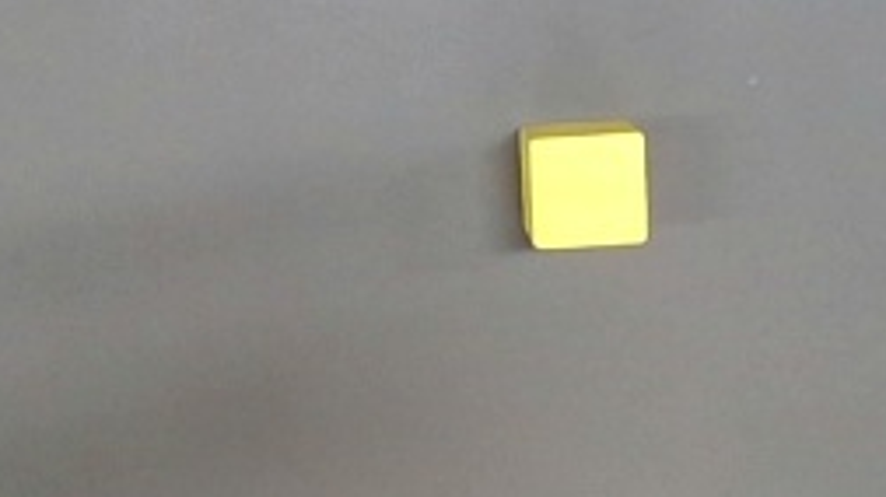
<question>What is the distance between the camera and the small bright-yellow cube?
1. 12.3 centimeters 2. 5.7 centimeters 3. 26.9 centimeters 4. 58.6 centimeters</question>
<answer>4.</answer>
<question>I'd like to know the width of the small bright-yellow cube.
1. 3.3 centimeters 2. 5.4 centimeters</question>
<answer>2.</answer>
